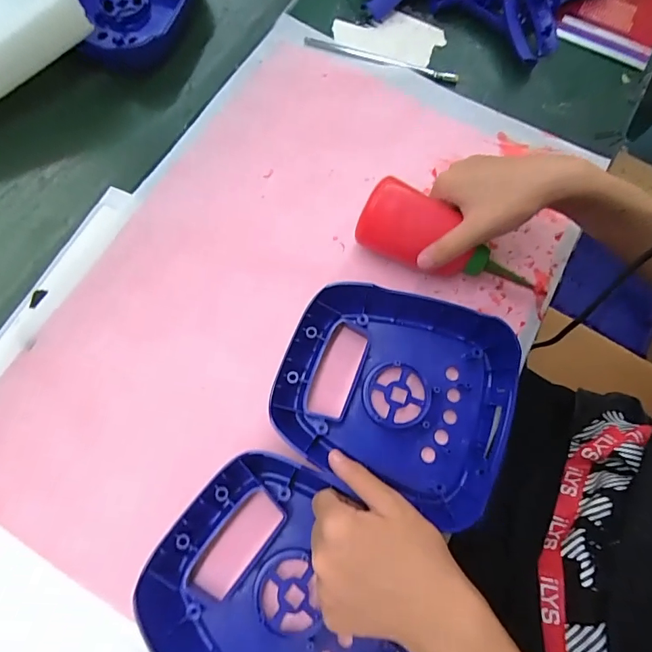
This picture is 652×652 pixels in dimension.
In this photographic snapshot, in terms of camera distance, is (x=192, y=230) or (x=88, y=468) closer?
(x=88, y=468)

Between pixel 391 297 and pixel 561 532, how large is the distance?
0.275m

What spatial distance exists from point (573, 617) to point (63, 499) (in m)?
0.431

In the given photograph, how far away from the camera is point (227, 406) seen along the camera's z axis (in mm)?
383

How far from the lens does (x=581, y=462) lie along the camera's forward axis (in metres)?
0.454

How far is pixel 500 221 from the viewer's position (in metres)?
0.333

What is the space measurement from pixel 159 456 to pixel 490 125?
18.03 inches

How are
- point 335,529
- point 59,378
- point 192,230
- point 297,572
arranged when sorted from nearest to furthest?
point 335,529 → point 297,572 → point 59,378 → point 192,230

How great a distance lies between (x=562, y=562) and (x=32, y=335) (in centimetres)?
50.6

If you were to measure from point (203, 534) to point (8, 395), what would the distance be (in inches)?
7.74

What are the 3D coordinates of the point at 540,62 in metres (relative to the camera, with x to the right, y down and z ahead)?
(0.250, -0.307, 0.486)

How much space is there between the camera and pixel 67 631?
37.6cm

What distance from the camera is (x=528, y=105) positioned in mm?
475

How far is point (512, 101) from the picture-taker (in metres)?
0.472

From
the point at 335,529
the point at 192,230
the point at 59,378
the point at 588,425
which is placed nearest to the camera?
the point at 335,529

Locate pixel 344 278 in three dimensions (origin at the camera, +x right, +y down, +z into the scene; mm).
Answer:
(17, -46, 406)

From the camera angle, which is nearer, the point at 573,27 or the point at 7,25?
the point at 7,25

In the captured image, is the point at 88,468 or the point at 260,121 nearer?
the point at 88,468

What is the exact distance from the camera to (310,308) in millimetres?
362

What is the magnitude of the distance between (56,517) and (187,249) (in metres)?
0.240

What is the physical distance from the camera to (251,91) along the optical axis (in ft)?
1.488

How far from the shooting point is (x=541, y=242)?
1.358 ft

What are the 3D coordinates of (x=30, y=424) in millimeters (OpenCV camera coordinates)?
(-235, 77, 350)
